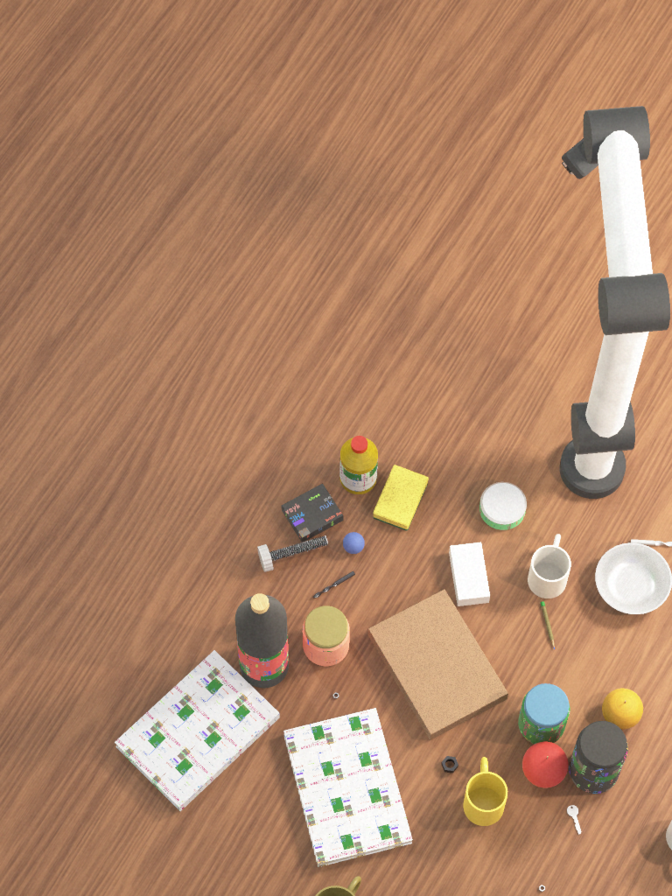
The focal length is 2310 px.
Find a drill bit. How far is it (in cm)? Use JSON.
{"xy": [335, 584], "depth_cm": 418.2}
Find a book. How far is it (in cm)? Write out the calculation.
Location: (347, 787)
Edges: (330, 719), (365, 855)
Span in the image = √((365 − 330)² + (855 − 719)²) = 140 px
Real span ≈ 24.8 cm
Distance from the camera = focal length × real span / span in the image = 2310 × 24.8 / 140 = 409.2 cm
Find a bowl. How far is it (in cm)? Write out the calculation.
Location: (633, 578)
Edges: (633, 543), (633, 613)
Span in the image = 613 − 543 = 70 px
Real span ≈ 12.9 cm
Distance from the camera = focal length × real span / span in the image = 2310 × 12.9 / 70 = 425.7 cm
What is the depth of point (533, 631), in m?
4.152
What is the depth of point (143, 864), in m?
3.970
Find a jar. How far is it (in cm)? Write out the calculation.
Location: (325, 636)
Edges: (326, 605), (326, 665)
Span in the image = 665 − 605 = 60 px
Real span ≈ 11.2 cm
Distance from the camera = focal length × real span / span in the image = 2310 × 11.2 / 60 = 431.2 cm
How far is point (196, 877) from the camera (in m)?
3.960
